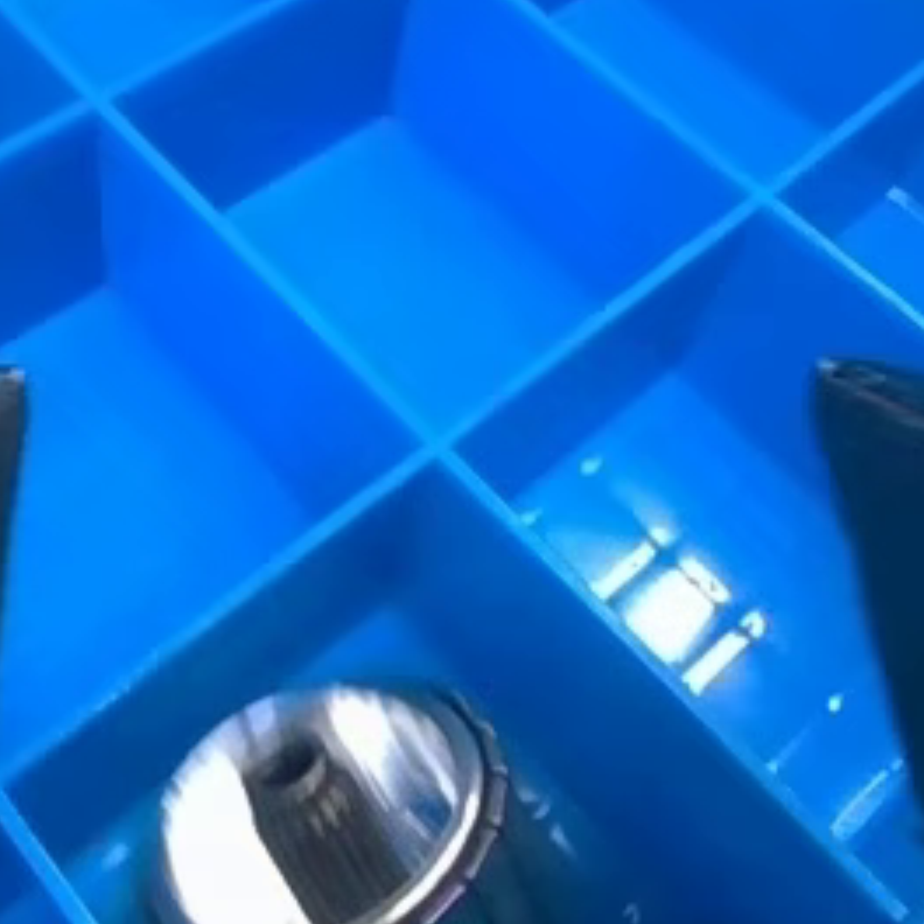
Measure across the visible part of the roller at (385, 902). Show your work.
Real size ≈ 4.0 cm
Edges: (141, 902), (572, 902)
Apparent size = 572 - 141 = 431 px
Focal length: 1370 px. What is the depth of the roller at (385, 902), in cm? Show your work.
Distance = focal length * real size / apparent size = 1370 * 4.0 / 431 = 12.7 cm
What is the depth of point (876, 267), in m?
0.186
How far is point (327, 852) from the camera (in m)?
0.121
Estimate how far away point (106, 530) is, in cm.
15.7
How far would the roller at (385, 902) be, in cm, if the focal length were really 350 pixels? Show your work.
Distance = focal length * real size / apparent size = 350 * 4.0 / 431 = 3.2 cm
